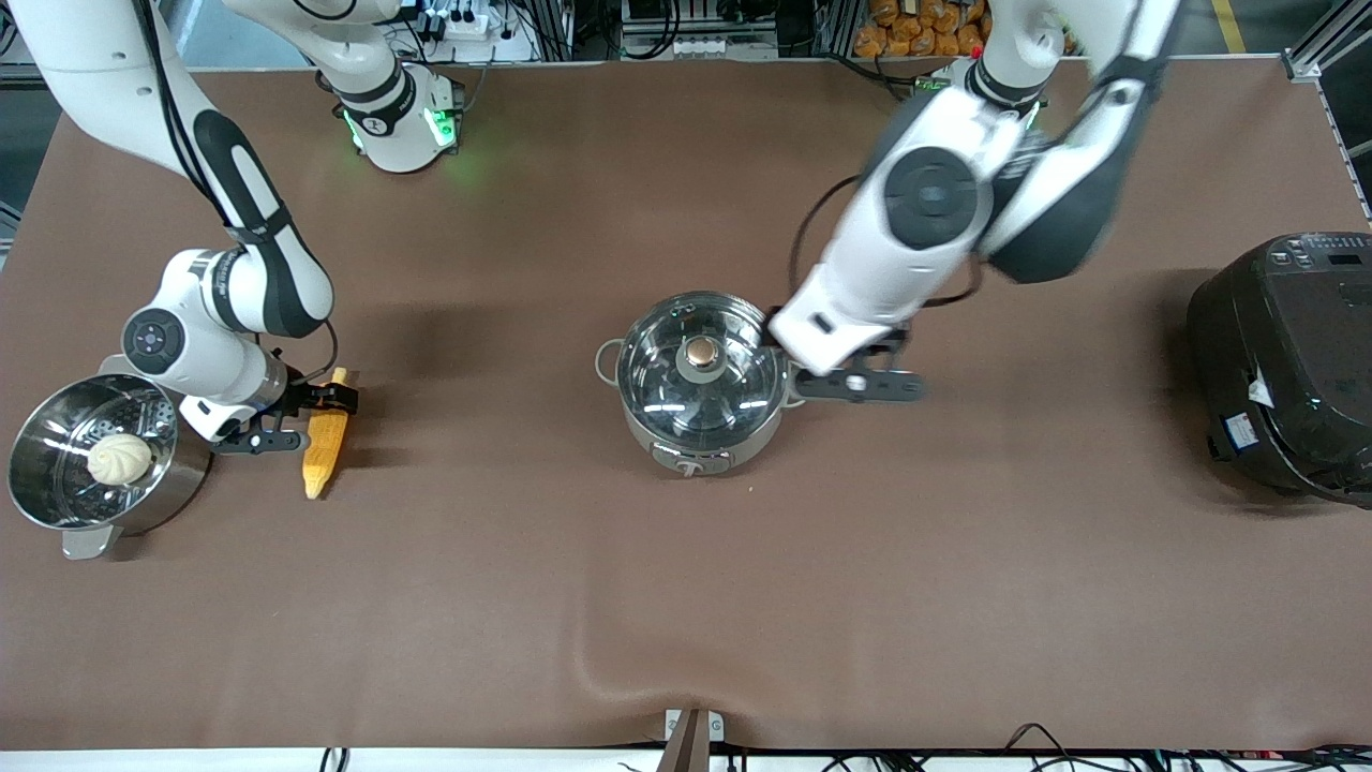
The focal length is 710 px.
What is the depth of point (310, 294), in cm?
81.4
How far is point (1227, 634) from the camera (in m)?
0.985
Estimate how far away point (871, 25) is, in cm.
208.6
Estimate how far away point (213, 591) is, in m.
1.035
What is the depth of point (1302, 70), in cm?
133.6
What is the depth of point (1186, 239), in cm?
121.0
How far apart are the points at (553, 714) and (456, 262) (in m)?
0.741
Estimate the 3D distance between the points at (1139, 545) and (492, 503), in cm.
95.8
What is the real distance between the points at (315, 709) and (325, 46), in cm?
94.1
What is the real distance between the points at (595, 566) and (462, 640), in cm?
21.2
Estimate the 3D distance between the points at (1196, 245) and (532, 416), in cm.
115.6
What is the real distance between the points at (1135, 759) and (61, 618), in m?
1.510
